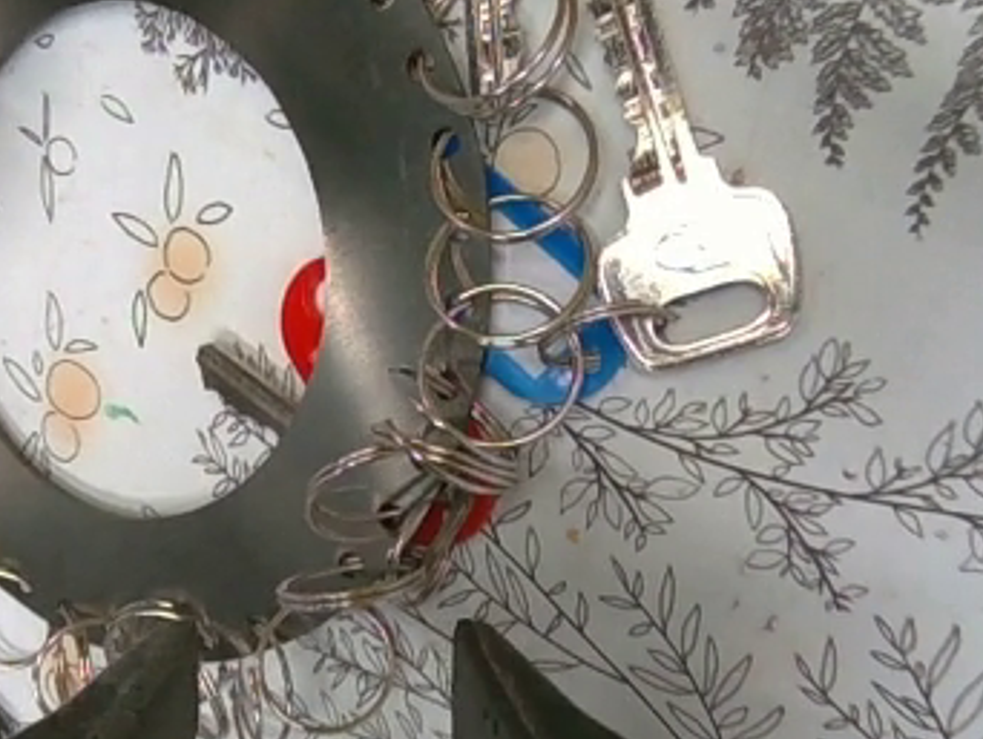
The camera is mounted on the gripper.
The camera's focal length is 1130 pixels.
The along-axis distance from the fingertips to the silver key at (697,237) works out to 4.1 cm.
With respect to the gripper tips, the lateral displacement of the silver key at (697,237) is 4.9 cm to the right.
